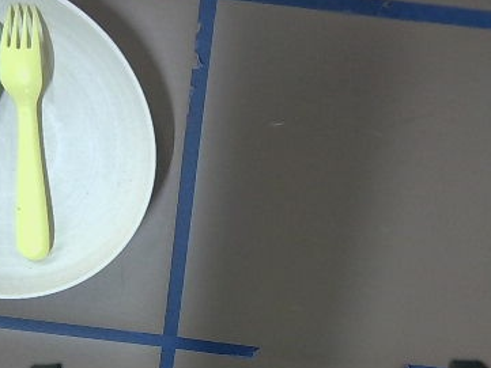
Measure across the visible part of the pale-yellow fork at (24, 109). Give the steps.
True span: about 15.6 cm
Edge pixels: (22, 4), (28, 258)
Span in the image = sqrt((28 - 22)^2 + (258 - 4)^2) = 254 px
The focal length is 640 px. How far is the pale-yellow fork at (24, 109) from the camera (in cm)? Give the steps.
Depth = focal length * true span / span in the image = 640 * 15.6 / 254 = 39.3 cm
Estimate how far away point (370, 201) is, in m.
0.41
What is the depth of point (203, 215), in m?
0.41
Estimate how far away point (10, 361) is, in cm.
46.2
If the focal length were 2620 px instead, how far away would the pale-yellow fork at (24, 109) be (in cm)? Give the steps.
Depth = focal length * true span / span in the image = 2620 * 15.6 / 254 = 160.9 cm
